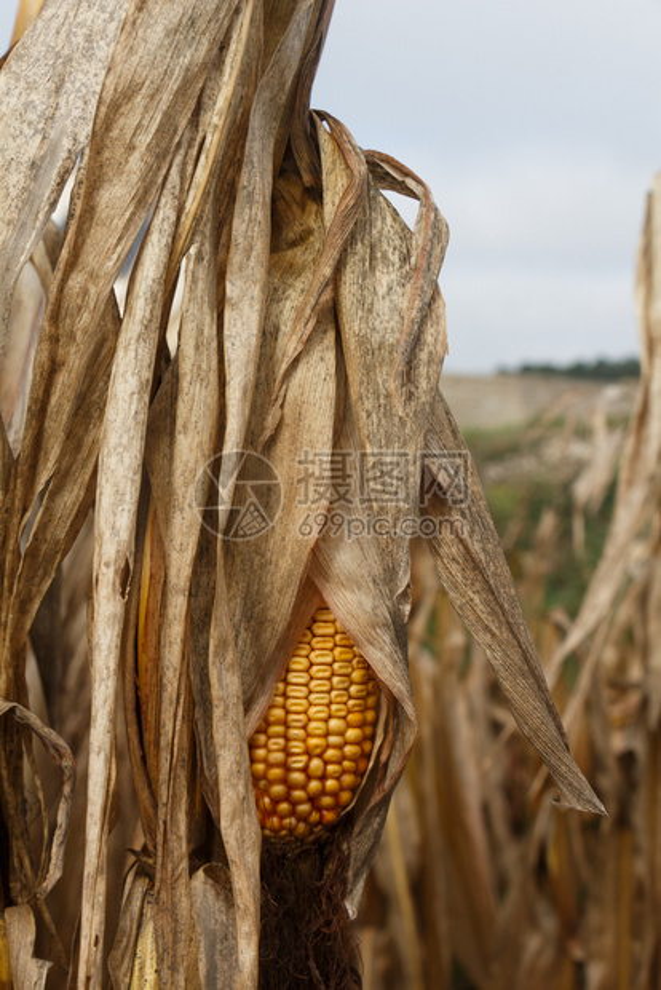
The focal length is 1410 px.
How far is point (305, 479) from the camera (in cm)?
48.9
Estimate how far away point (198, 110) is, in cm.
49.2
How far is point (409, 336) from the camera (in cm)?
48.7
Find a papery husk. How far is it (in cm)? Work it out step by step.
Position in the image: (494, 609)
Edge pixels: (439, 395), (573, 807)
Span in the image = sqrt((573 - 439)**2 + (807 - 395)**2) = 433 px
True span ~ 15.5 cm
Depth = focal length * true span / span in the image = 1410 * 15.5 / 433 = 50.5 cm
